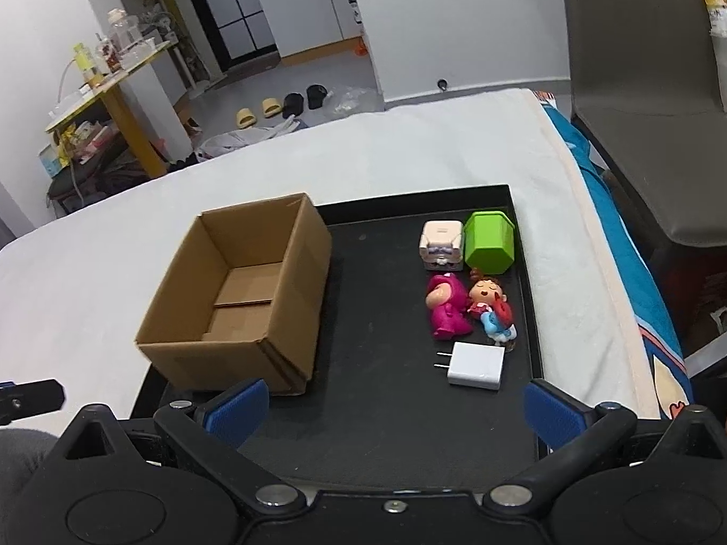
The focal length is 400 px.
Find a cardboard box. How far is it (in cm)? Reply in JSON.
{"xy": [240, 301], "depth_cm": 43.9}
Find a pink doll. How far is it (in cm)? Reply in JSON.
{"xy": [445, 309], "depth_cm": 35.5}
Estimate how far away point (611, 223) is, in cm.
40.1
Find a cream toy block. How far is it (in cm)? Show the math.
Location: (441, 245)
Endpoints: (419, 245), (463, 245)
Apparent size = 463 - 419 = 44 px
True size ≈ 4.4 cm
Depth = focal length * true size / apparent size = 400 * 4.4 / 44 = 40.0 cm
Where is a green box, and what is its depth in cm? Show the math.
Location: (489, 243)
Endpoints: (464, 243), (514, 243)
Apparent size = 514 - 464 = 50 px
True size ≈ 5.1 cm
Depth = focal length * true size / apparent size = 400 * 5.1 / 50 = 40.8 cm
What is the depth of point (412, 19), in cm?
122.5
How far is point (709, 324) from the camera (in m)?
0.53
